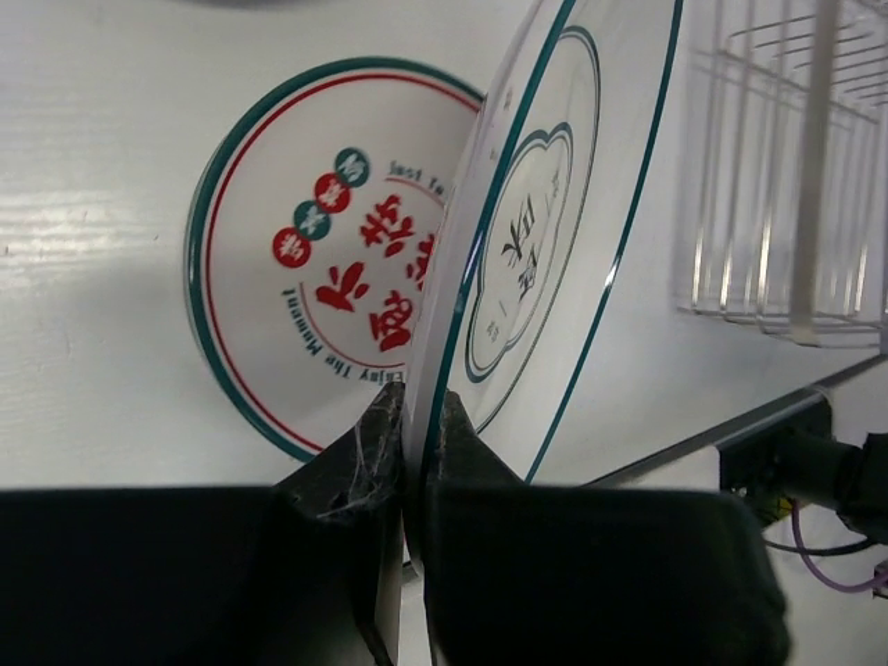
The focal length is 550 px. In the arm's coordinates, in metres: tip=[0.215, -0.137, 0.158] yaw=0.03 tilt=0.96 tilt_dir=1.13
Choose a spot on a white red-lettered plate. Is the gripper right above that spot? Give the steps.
White red-lettered plate: pixel (319, 278)
Where the gripper would land: (276, 356)
Gap right in the image ≈ 0.022 m
Gap up in the image ≈ 0.038 m
Image right, in the arm's axes = (cos(yaw), sin(yaw)) = (cos(0.03), sin(0.03)) = (1.000, 0.030)
Image up, in the arm's axes = (-sin(yaw), cos(yaw)) = (-0.030, 1.000)
Move = gap right × image right + gap up × image up = 0.022 × (1.000, 0.030) + 0.038 × (-0.030, 1.000) = (0.021, 0.039) m
Target = tip + move = (0.215, -0.137) + (0.021, 0.039) = (0.236, -0.098) m
Distance to move = √(0.021² + 0.039²) = 0.044 m
Lined up (within 0.02 m)? 0.044 ≥ 0.02, so no
